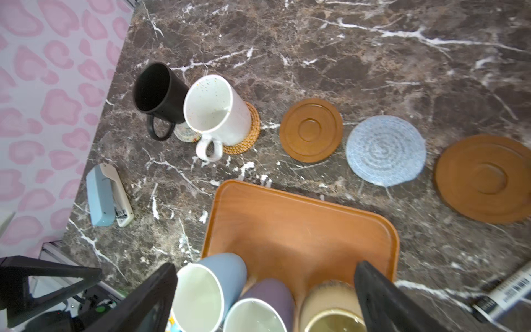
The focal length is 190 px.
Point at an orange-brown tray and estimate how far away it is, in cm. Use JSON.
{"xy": [301, 240], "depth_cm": 31.1}
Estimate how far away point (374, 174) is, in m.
0.289
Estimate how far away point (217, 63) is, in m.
0.428
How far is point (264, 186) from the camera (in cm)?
34.8
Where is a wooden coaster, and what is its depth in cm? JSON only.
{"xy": [244, 145], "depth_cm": 36.9}
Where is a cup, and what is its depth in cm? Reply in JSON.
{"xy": [216, 111], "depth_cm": 37.1}
